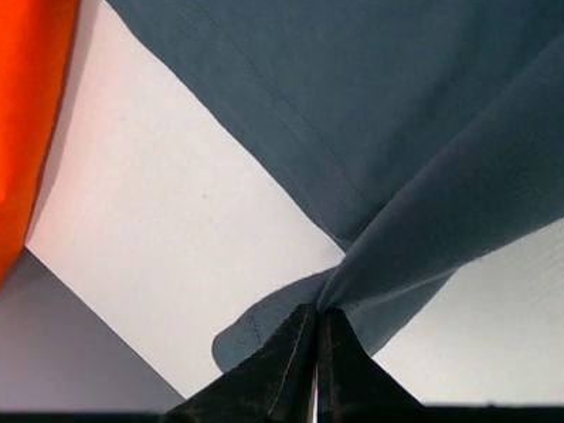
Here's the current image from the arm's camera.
The point at column 199, row 132 appears at a camera distance of 9.7 inches.
The point at column 51, row 84 sits 10.1 inches from the camera.
From the camera's viewpoint, the closer of the point at column 437, row 30 and the point at column 468, row 267 is the point at column 437, row 30.
The depth at the point at column 318, row 122 is 8.4 inches.
The distance from the point at column 386, row 356 to the point at column 199, row 132 is 5.2 inches.
The camera is separated from the point at column 386, row 356 by 9.9 inches.
The depth of the point at column 183, row 121 is 9.8 inches.
Going straight from the point at column 468, row 267 to the point at column 437, row 30 covers 3.5 inches.
